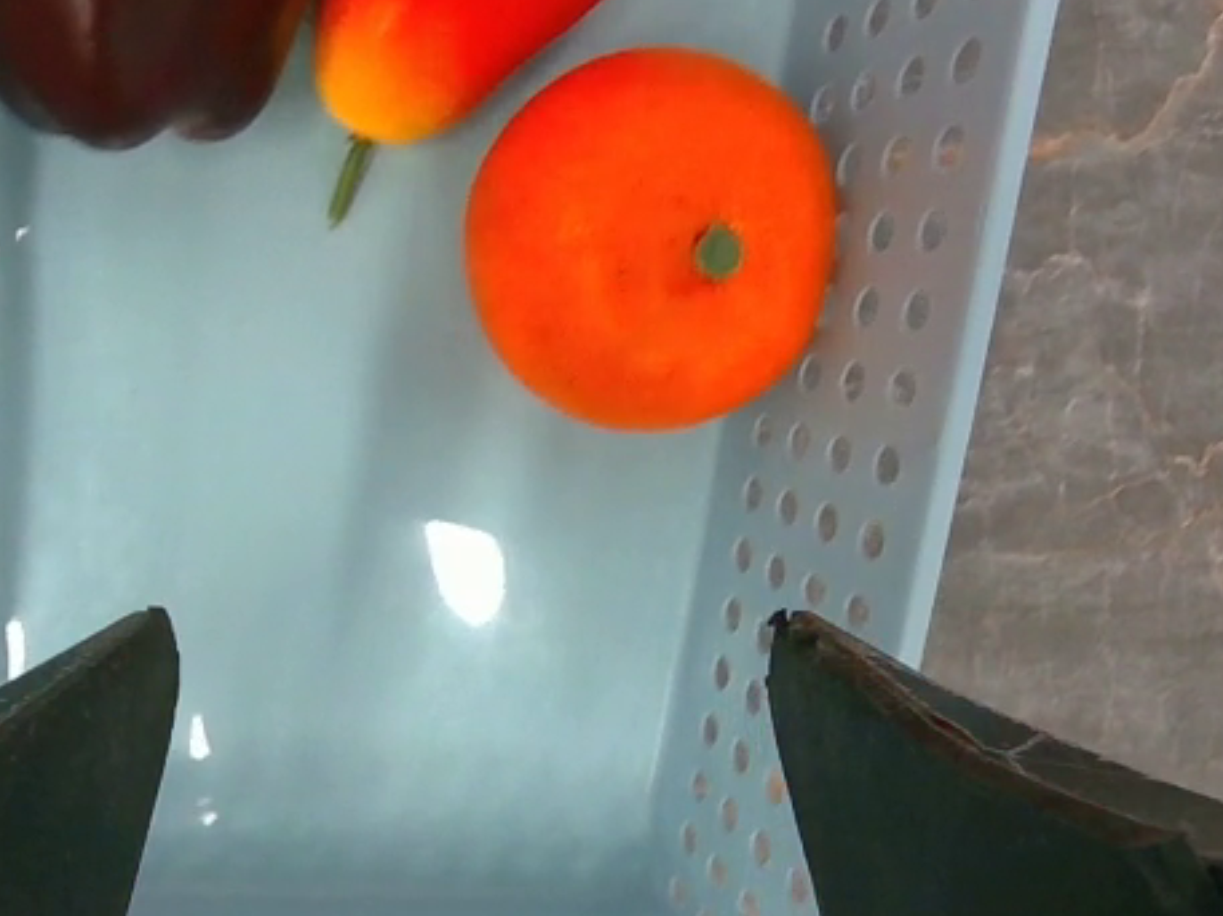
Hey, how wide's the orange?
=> About 7.2 cm.
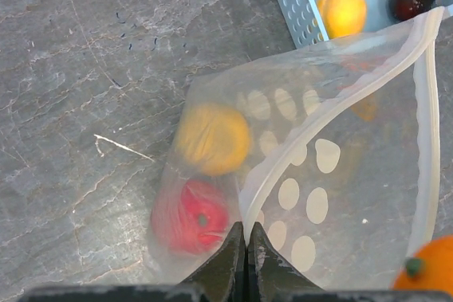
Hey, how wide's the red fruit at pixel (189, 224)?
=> About 8.9 cm.
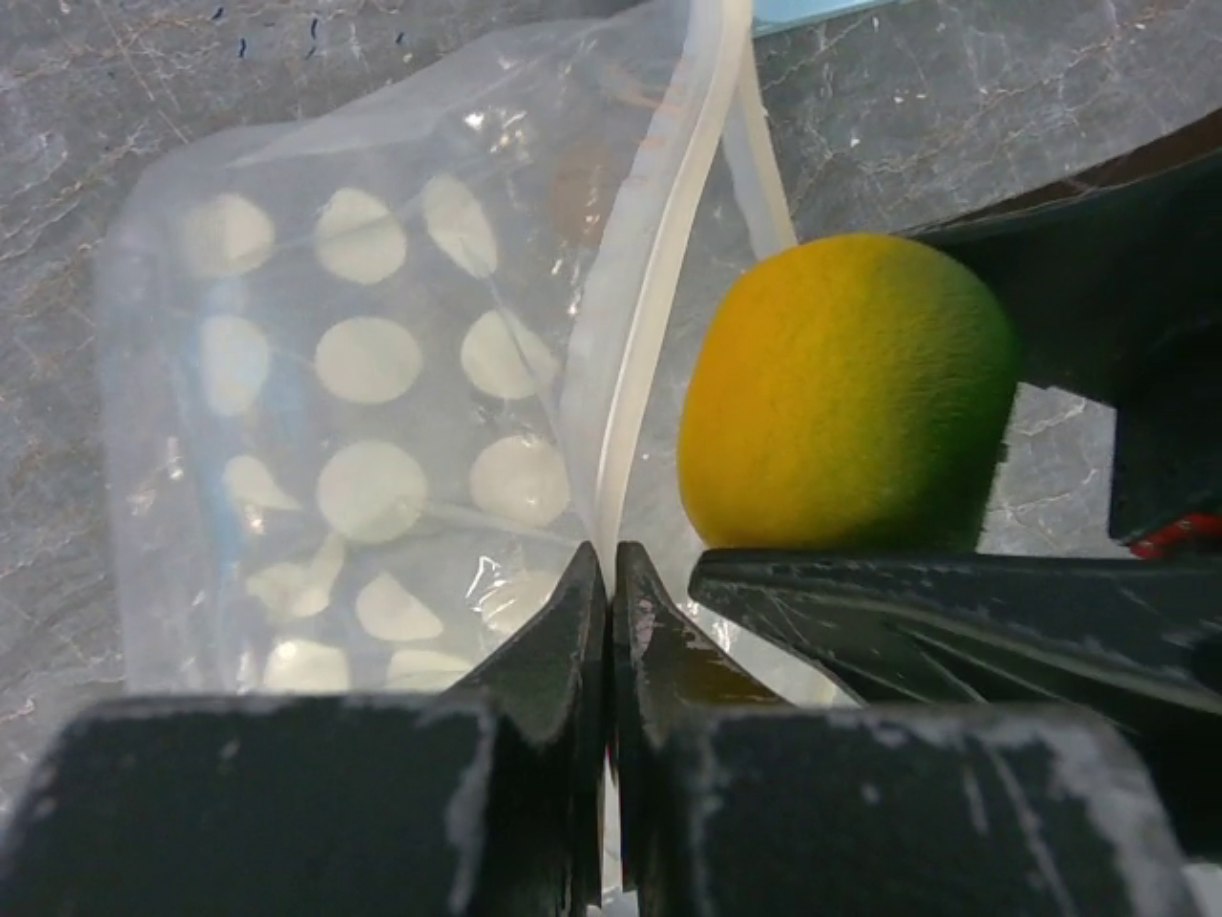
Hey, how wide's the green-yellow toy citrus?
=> About 5.5 cm.
